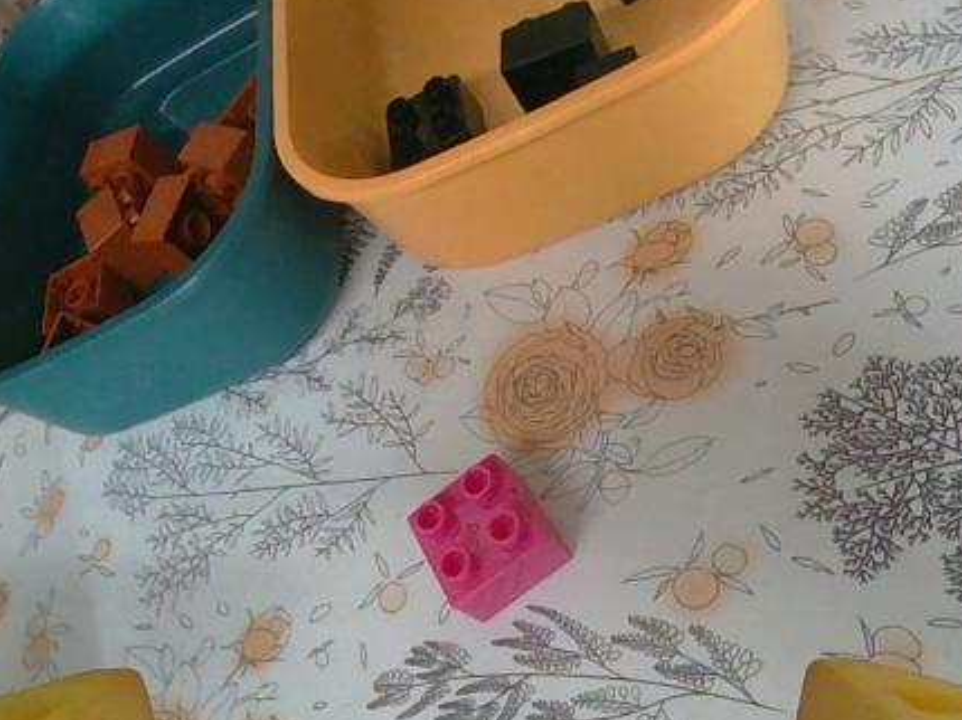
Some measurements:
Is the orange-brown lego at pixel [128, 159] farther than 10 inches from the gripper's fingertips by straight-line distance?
yes
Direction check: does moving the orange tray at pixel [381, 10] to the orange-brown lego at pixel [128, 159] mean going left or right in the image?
left
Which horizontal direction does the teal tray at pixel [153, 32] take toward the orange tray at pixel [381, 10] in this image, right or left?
right
